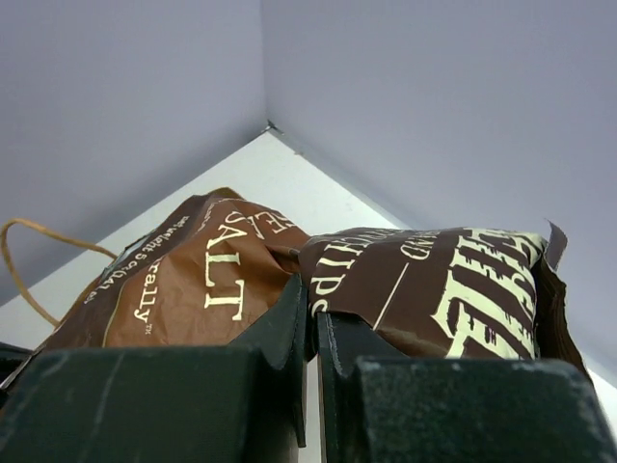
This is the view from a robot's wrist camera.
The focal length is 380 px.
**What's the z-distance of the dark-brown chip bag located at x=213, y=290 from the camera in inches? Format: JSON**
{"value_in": 6.2}

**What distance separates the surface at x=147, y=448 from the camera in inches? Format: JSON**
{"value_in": 1.1}

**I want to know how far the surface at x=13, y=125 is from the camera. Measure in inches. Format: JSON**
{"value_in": 19.0}

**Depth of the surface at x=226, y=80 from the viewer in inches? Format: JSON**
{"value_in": 27.4}

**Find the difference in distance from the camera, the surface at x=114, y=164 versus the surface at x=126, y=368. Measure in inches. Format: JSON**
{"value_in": 23.5}

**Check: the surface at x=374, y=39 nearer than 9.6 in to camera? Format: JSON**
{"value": false}

